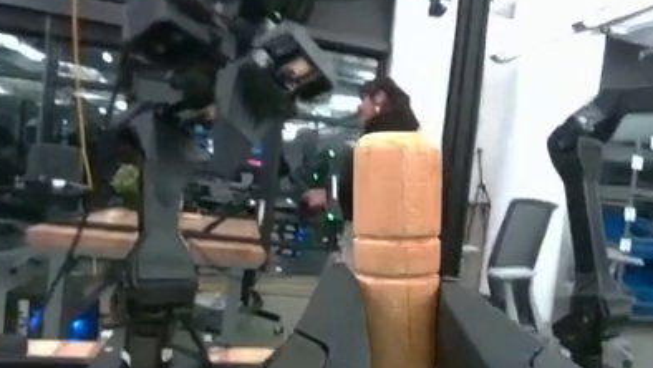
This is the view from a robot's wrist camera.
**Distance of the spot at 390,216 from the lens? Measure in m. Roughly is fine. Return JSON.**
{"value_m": 0.1}

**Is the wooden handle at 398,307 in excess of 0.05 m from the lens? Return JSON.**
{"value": true}

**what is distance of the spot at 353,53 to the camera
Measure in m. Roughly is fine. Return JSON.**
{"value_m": 5.5}

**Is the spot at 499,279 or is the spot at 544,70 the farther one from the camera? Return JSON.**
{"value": "spot at 544,70"}

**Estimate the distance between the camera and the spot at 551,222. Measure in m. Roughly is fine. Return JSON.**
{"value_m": 2.6}

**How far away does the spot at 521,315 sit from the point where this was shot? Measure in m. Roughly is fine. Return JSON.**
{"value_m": 2.6}

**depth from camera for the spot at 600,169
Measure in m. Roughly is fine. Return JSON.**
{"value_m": 0.8}

